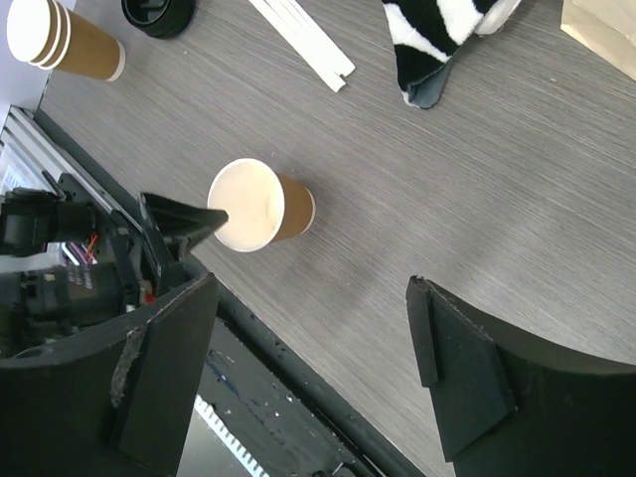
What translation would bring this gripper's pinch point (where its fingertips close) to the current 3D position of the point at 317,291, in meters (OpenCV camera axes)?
(0.001, 0.042, 0.290)

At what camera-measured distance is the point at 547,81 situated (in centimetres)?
33.6

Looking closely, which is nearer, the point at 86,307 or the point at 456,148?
the point at 86,307

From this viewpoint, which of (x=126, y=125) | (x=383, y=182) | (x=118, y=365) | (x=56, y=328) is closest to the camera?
(x=118, y=365)

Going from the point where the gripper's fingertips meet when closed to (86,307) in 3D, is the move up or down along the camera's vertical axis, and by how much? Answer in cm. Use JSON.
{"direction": "down", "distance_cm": 3.0}

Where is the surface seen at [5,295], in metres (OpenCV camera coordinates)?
(-0.199, 0.036, 0.244)

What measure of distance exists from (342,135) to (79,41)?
37.5cm

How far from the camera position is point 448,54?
1.118ft

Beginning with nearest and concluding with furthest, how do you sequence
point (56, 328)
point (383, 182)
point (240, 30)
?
point (56, 328) → point (383, 182) → point (240, 30)

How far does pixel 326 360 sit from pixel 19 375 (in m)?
0.40

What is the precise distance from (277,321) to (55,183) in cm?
47.7

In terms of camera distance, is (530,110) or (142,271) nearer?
(142,271)

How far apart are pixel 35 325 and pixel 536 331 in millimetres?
390

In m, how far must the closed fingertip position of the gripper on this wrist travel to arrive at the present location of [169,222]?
0.21

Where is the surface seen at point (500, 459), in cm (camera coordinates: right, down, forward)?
(3.7, 4.6, 7.9)

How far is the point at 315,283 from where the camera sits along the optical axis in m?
0.44

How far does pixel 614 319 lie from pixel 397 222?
0.20 m

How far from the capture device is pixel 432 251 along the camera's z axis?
1.253 feet

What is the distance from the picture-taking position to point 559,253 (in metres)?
0.33

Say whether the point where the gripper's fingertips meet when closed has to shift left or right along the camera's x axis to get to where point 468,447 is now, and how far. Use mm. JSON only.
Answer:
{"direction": "right", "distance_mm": 39}

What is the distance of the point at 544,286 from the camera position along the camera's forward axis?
0.34 metres

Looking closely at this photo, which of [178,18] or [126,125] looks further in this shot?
[126,125]

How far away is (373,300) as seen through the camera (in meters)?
0.41

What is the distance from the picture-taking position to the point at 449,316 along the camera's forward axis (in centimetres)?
10.8

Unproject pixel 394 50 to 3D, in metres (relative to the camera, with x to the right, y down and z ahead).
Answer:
(0.076, -0.192, 0.394)

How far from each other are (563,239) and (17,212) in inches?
23.91

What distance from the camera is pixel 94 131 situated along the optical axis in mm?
608
